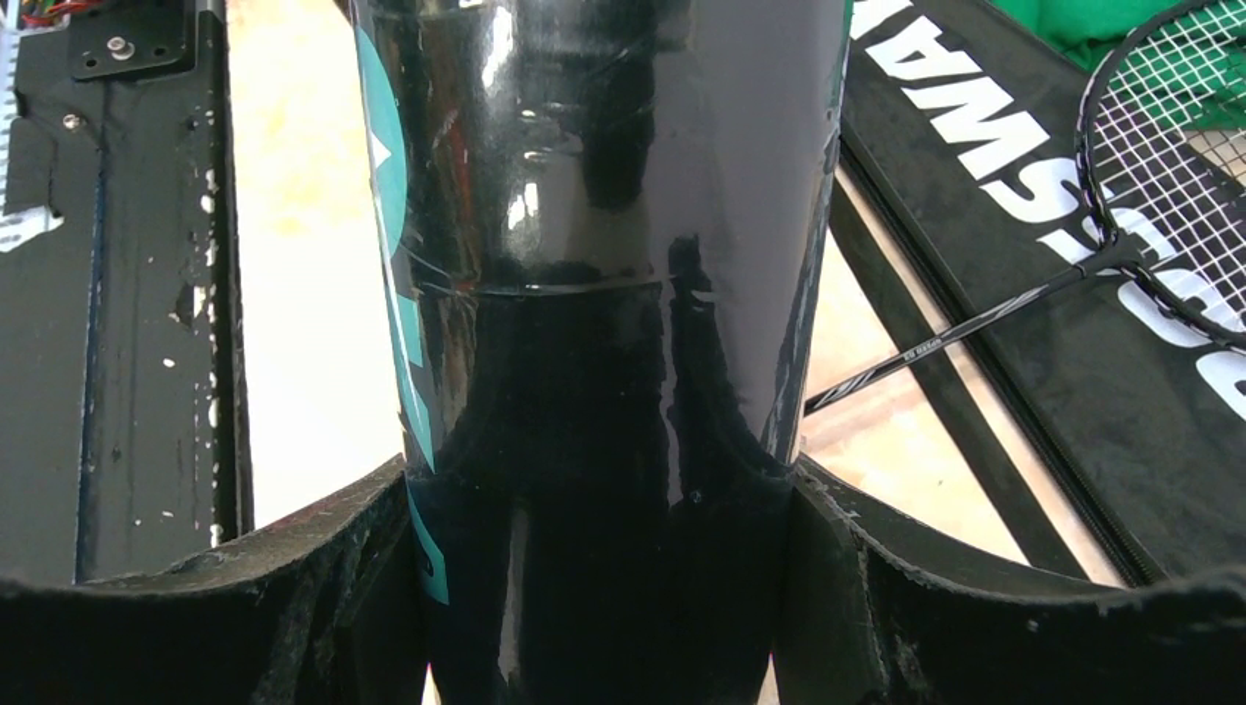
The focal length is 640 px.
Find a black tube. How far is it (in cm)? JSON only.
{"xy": [603, 131], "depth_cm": 6.6}
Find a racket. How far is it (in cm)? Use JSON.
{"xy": [1161, 118], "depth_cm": 33.7}
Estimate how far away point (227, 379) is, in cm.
32.4
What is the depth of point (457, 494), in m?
0.09
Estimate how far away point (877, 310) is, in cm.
32.9
